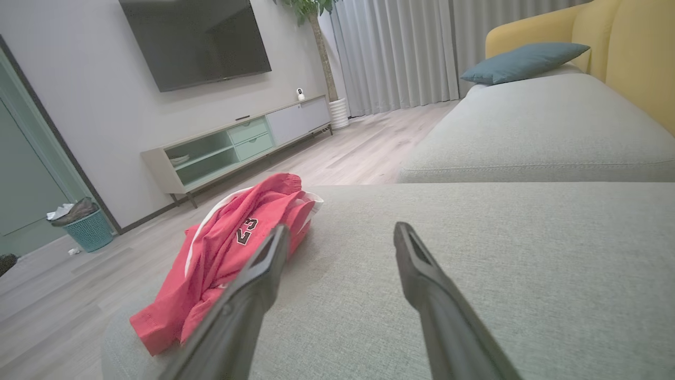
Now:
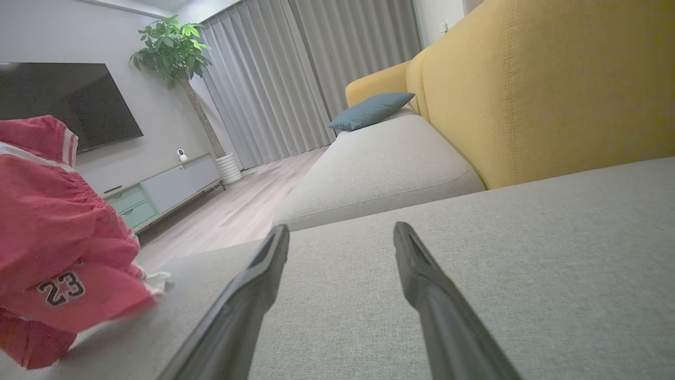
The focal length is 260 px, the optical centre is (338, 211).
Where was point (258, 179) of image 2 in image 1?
[365, 128]
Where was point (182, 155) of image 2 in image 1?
[301, 94]
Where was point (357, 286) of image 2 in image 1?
[565, 258]
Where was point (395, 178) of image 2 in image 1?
[573, 144]
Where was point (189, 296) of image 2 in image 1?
[338, 221]
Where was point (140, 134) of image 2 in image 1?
[269, 69]
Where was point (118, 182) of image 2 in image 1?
[246, 112]
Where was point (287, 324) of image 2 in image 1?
[469, 276]
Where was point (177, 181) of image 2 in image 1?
[294, 118]
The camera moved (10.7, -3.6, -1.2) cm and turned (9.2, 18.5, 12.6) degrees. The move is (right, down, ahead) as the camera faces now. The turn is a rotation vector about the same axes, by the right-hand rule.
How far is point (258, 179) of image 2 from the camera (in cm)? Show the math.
Match in image 1: (365, 128)
Lens distortion: small
Without the rotation = (365, 128) rotated by (-9.2, -18.5, -12.6) degrees = (267, 176)
Disparity in x = 267 − 258 = 9 px, too small to triangulate
Estimated depth ≈ 317.8 cm
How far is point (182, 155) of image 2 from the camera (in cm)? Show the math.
Match in image 1: (301, 94)
Lens distortion: small
Without the rotation = (301, 94) rotated by (-9.2, -18.5, -12.6) degrees = (190, 151)
Disparity in x = 190 − 182 = 8 px, too small to triangulate
Estimated depth ≈ 302.0 cm
